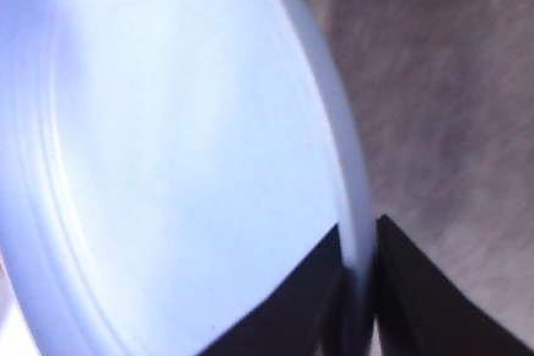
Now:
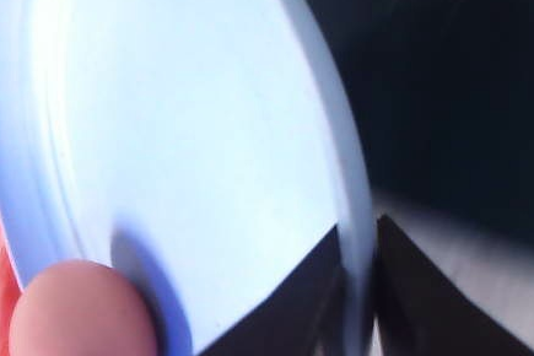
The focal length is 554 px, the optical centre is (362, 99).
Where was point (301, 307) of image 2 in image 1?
on the gripper
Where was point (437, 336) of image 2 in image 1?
on the gripper
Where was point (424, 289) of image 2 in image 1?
on the gripper
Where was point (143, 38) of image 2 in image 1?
out of view
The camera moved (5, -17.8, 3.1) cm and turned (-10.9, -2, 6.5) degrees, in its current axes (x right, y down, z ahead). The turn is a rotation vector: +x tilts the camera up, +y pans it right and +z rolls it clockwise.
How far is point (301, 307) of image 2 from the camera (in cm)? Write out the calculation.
Same point in image 1: it moves with the camera, so can't triangulate
Depth ≈ 8.3 cm
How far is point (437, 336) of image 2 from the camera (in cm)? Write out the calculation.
Same point in image 1: it moves with the camera, so can't triangulate
Depth ≈ 7.5 cm
